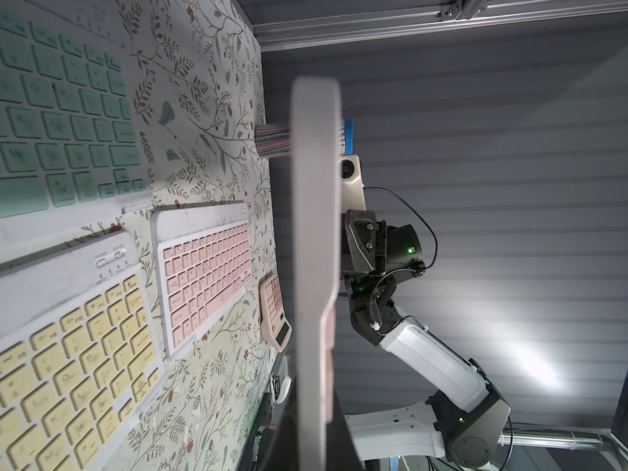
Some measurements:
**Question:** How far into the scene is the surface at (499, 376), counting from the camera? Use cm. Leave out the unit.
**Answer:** 74

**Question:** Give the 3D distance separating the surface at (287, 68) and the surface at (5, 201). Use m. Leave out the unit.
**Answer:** 0.63

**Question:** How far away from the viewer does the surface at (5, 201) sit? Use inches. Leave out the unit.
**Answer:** 5

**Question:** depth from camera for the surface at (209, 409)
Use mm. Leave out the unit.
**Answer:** 346

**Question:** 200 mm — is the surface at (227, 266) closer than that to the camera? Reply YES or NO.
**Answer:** NO

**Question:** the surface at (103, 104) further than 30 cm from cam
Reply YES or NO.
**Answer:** NO

